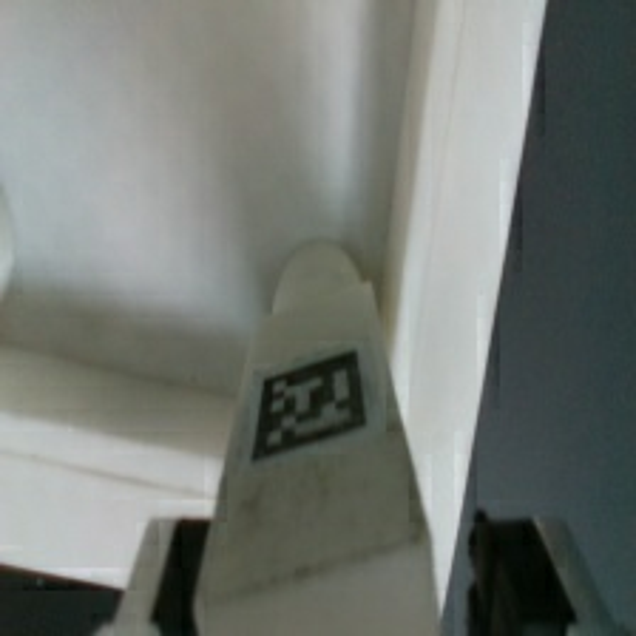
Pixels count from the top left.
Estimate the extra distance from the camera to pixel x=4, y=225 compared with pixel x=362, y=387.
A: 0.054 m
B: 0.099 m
A
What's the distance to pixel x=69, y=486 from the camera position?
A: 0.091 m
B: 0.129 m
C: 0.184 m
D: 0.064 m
B
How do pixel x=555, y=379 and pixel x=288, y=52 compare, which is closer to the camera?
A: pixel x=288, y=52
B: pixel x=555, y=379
A
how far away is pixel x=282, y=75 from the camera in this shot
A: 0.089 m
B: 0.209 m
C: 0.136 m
C
